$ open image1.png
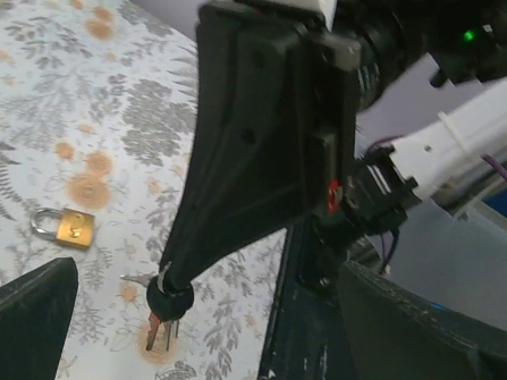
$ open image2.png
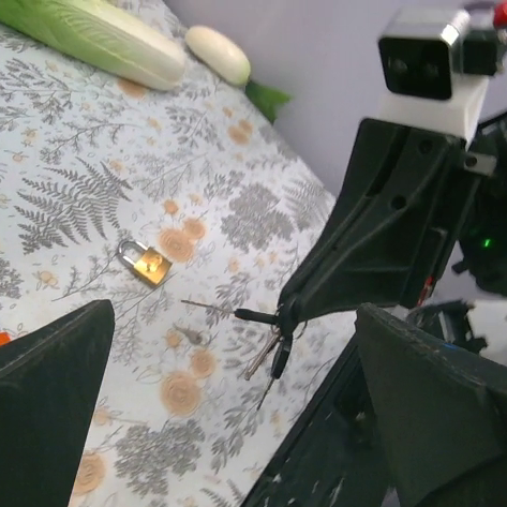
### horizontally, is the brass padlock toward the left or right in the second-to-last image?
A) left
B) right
A) left

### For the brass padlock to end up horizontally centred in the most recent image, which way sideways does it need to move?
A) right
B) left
A) right

